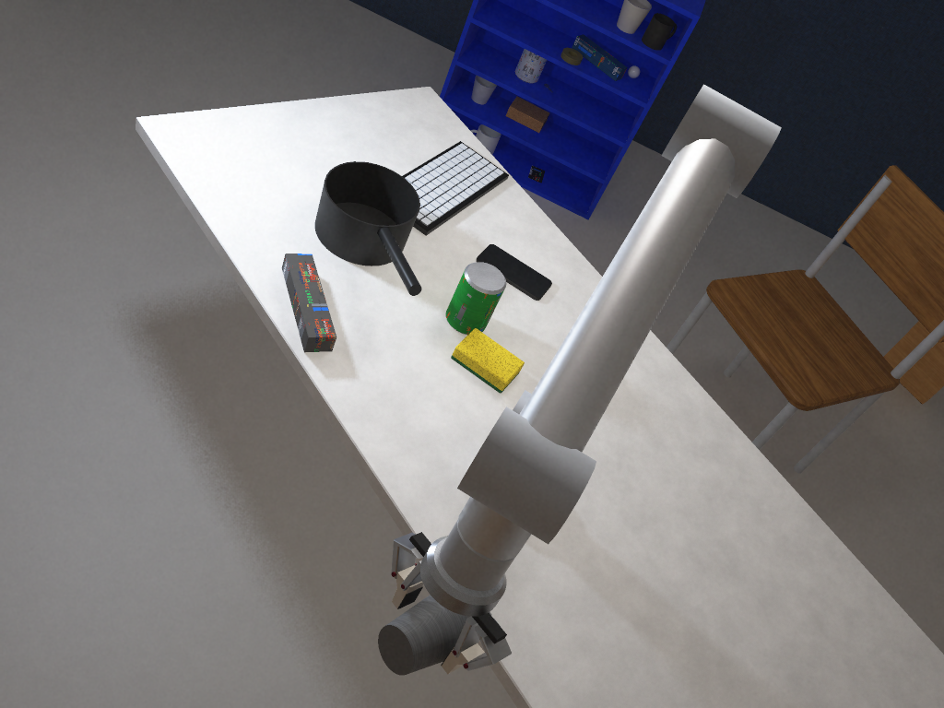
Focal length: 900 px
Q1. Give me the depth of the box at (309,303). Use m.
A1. 1.42

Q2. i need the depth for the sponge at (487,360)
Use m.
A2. 1.48

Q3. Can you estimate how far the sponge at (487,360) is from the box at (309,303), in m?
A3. 0.30

